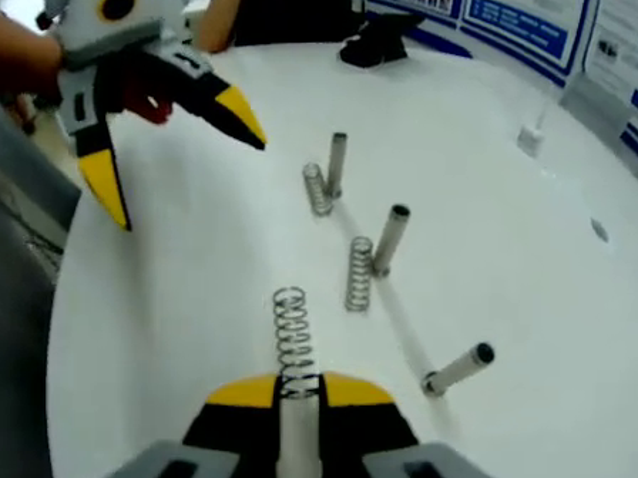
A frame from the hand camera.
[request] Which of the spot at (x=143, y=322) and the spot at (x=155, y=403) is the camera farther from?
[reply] The spot at (x=143, y=322)
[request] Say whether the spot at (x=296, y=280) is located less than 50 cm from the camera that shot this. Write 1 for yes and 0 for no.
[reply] 1
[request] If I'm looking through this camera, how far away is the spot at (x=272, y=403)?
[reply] Approx. 7.9 cm
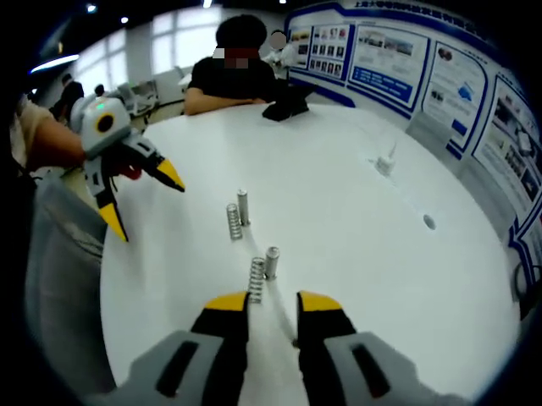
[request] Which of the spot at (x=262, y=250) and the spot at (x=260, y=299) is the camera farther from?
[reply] The spot at (x=262, y=250)
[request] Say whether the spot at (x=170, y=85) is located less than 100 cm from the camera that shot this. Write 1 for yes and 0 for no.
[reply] 0
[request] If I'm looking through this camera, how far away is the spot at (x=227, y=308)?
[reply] Approx. 8.3 cm
